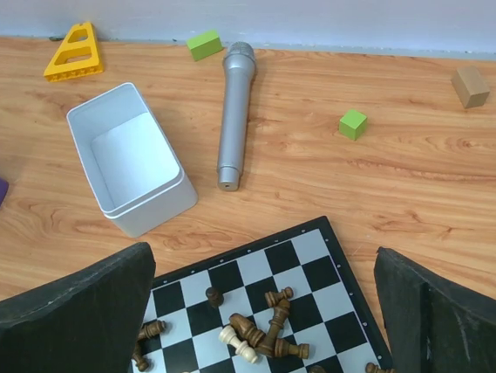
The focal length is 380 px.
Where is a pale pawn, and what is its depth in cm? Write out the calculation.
Location: (228, 336)
Endpoints: (222, 329), (255, 362)
Size in pixels = sqrt((255 - 222)^2 + (362 - 329)^2) = 47 px
True size ≈ 4.3 cm
Distance = focal length * true size / size in pixels = 380 * 4.3 / 47 = 34.8 cm
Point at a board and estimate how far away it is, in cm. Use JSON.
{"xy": [295, 259], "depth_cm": 39.8}
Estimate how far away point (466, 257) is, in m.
0.393
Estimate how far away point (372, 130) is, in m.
0.489
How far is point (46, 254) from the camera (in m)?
0.459
